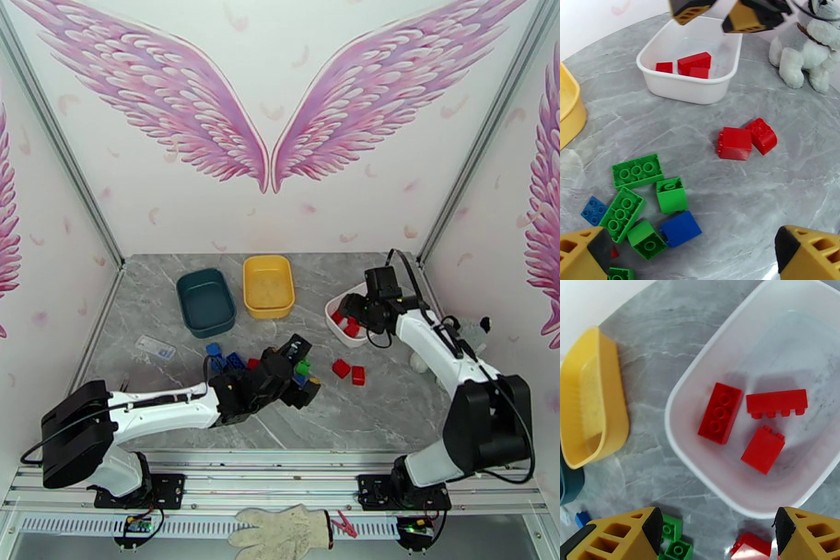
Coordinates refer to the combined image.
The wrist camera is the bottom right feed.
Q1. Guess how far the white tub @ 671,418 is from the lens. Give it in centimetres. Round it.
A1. 19 centimetres

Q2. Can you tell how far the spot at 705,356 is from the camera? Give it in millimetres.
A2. 186 millimetres

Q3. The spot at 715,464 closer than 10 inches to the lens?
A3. Yes

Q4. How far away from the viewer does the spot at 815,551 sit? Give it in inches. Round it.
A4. 2 inches

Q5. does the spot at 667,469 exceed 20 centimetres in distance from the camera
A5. Yes

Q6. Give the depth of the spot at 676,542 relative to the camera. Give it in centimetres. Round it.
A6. 24 centimetres

